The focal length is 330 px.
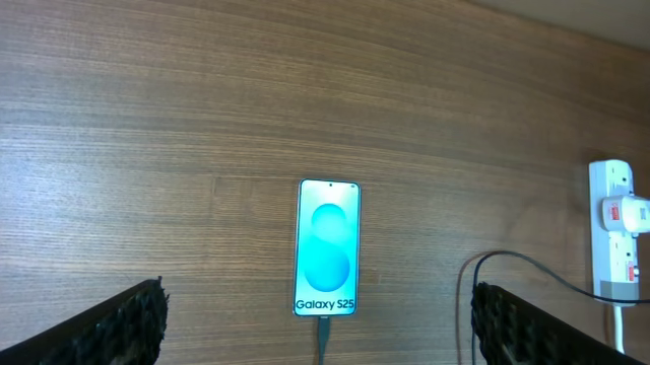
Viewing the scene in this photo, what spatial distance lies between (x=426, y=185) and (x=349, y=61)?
18.1cm

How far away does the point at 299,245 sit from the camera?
35.5 cm

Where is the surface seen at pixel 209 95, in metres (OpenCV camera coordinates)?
(-0.125, -0.094, 0.353)

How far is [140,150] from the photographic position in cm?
32.8

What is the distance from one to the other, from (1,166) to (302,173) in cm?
27.7

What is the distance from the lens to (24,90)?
0.306 meters

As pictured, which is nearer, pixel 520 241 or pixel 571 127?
pixel 520 241

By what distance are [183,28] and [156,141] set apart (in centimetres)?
12.8

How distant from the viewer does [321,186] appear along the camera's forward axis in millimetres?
366

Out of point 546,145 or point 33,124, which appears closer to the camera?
point 33,124

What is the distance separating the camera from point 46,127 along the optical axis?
0.308m

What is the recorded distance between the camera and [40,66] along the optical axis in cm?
31.2

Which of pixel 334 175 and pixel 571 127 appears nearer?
pixel 334 175

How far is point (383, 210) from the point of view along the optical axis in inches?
15.45

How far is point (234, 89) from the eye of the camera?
0.361m

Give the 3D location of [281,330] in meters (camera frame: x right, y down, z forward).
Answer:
(-0.046, 0.154, 0.344)

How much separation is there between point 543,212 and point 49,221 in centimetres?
58.5
